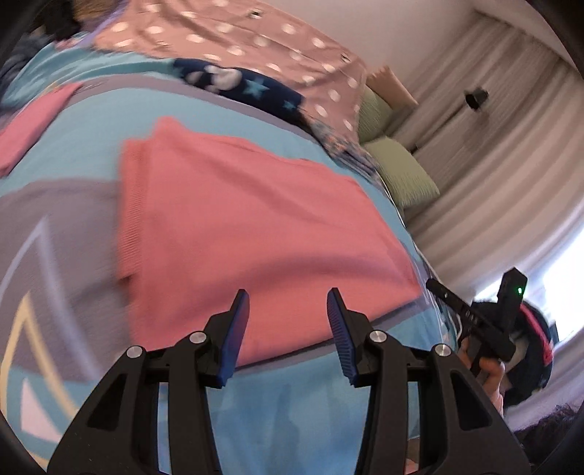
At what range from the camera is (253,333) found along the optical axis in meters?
0.147

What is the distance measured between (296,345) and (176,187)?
15.9cm

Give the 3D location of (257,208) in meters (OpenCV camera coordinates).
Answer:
(-0.032, -0.028, 0.217)

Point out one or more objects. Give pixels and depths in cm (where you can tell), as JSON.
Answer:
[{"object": "navy star-print cloth", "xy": [248, 86], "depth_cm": 43.5}, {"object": "salmon-pink knit garment", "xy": [237, 226], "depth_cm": 18.7}, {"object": "polka-dot blanket", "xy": [262, 40]}]

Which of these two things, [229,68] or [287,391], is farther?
[229,68]

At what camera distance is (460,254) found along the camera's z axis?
3.401 feet

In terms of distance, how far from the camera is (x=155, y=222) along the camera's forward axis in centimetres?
13.5

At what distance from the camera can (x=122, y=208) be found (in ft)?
0.432

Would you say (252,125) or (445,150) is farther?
(445,150)

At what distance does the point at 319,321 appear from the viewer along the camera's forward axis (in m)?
0.187

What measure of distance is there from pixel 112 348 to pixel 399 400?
14.5 centimetres

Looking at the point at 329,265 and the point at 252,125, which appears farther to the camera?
the point at 252,125

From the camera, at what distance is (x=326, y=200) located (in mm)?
311

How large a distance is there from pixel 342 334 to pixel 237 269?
0.325 feet

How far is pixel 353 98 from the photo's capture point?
1107mm

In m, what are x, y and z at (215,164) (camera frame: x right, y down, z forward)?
(-0.076, -0.073, 0.211)

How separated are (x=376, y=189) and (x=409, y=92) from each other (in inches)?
51.31

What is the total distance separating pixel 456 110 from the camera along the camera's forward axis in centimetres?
99.5
